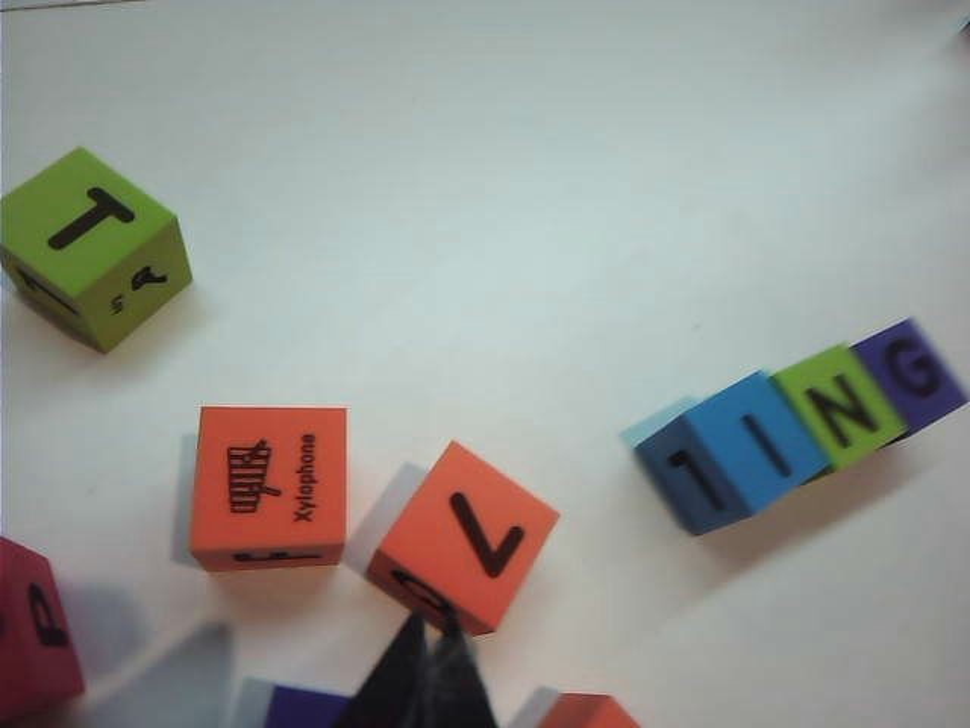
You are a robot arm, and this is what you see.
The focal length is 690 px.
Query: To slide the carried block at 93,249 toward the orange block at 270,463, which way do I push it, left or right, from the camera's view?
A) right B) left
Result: A
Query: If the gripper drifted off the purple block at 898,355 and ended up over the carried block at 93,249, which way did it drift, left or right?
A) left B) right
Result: A
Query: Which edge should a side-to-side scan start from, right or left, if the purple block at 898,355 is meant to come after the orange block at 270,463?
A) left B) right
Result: A
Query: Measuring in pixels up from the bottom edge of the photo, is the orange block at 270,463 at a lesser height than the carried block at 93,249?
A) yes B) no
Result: A
